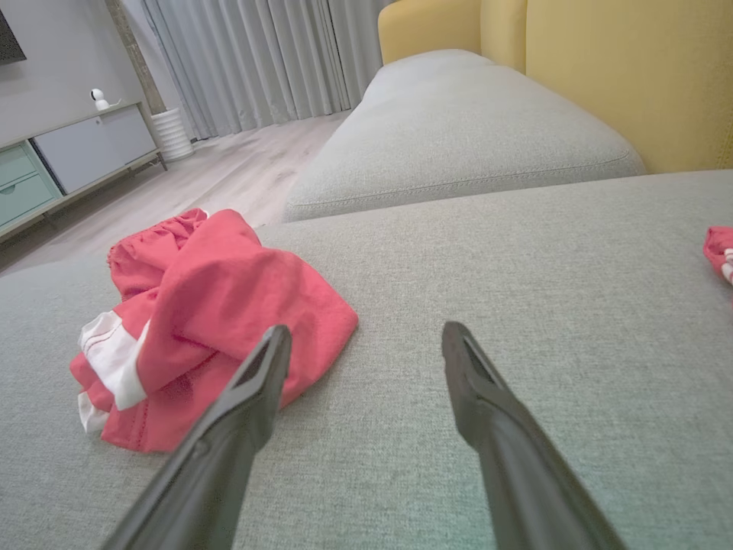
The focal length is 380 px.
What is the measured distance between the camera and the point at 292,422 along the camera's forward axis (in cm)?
17.9

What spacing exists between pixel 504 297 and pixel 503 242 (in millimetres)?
70

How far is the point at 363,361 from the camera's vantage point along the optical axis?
0.20 metres

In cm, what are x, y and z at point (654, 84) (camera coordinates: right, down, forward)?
(41.4, -27.4, 55.1)

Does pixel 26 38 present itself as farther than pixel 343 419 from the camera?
Yes

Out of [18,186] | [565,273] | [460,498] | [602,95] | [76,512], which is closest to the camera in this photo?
[460,498]

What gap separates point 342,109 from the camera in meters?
3.55

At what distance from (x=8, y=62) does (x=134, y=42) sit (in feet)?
3.36

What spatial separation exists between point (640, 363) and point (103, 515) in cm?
25.7

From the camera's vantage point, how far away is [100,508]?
6.35 inches

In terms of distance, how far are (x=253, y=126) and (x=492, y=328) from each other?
4012 millimetres

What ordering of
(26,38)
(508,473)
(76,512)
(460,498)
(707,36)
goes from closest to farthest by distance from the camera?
(508,473), (460,498), (76,512), (707,36), (26,38)

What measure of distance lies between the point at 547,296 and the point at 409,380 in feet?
0.32

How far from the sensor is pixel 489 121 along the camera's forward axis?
658 millimetres

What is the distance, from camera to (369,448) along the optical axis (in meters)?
0.16

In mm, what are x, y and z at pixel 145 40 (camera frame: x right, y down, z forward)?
(-1894, -2007, 3280)

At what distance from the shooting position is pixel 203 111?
374.1 centimetres

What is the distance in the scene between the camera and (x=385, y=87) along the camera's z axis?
1.38 m

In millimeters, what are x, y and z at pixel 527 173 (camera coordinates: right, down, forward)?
(221, -139, 530)

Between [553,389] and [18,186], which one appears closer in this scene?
[553,389]

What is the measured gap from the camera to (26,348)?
292mm

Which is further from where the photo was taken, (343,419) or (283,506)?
(343,419)

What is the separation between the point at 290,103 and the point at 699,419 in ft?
12.86
